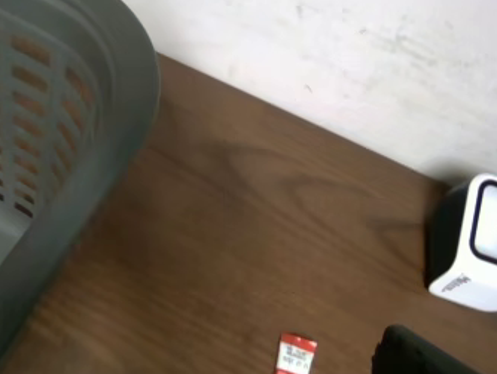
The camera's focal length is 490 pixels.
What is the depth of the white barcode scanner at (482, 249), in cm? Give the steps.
Real size ≈ 14.0 cm
Edges: (475, 308), (491, 176)
Size in pixels = √((491 − 475)² + (308 − 176)²) = 133 px
Depth = focal length × real size / size in pixels = 490 × 14.0 / 133 = 51.6 cm
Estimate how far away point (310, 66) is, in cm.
54.0
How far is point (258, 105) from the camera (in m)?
0.594
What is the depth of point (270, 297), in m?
0.477
